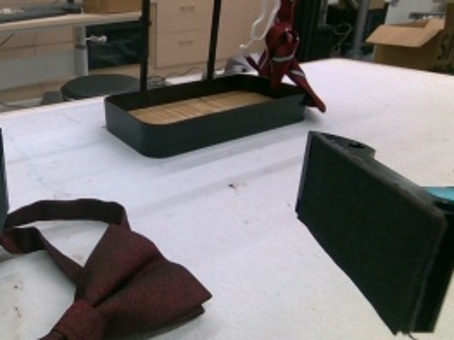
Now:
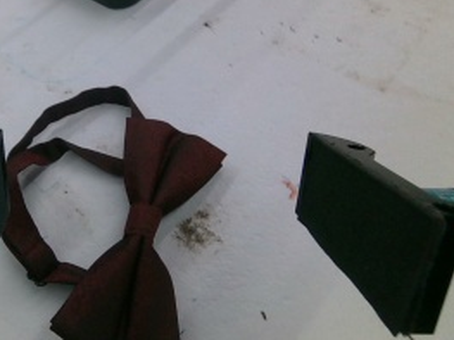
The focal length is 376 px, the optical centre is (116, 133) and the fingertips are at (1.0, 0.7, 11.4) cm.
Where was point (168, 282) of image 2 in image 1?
out of view
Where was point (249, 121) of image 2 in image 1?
[252, 277]
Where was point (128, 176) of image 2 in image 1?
[83, 275]
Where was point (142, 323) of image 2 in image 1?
out of view
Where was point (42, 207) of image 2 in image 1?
out of view
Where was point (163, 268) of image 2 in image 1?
out of view
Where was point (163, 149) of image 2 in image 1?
[136, 266]
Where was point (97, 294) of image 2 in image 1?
out of view
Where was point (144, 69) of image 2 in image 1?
[153, 205]
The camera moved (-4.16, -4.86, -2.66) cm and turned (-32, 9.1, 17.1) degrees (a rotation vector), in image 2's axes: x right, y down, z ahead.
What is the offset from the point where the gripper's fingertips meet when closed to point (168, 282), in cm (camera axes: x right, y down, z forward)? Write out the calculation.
Same point in image 1: out of view, so can't triangulate
Depth by eye ≈ 16.7 cm
Right of the camera = (x - centre x) · depth / focal length = (168 - 116) · 16.7 / 376 = 2.3 cm
Down from the camera = (y - centre y) · depth / focal length = (282 - 133) · 16.7 / 376 = 6.6 cm
Offset = (right, down, depth) - fingertips = (2.3, 6.6, 16.7) - (1.0, 0.7, 11.4) = (1.3, 5.9, 5.3) cm
Would the fingertips close on that exact spot? no
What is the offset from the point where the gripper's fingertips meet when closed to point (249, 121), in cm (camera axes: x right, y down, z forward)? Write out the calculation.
Same point in image 1: (252, 277)
Lens distortion: small
Corrected for the turn = (252, 277) rotated by (32, -9.1, -17.1) degrees = (188, 26)
Parallax in y = 26 - 121 = -95 px
Pixels from centre = 26 - 133 = -107 px
Depth = (focal length · move down - pixels from centre · move ahead) / parallax = (376 · (-4.86) - (-107) · (-2.66)) / (-95) = (-1827.36 - 284.62) / (-95) = -2111.98 / (-95) = 22.2 cm
Right of the camera = (x - centre x) · depth / focal length = (249 - 116) · 22.2 / 376 = 7.9 cm
Down from the camera = (y - centre y) · depth / focal length = (121 - 133) · 22.2 / 376 = -0.7 cm
Offset = (right, down, depth) - fingertips = (7.9, -0.7, 22.2) - (1.0, 0.7, 11.4) = (6.9, -1.4, 10.8) cm
Would the fingertips close on that exact spot? no
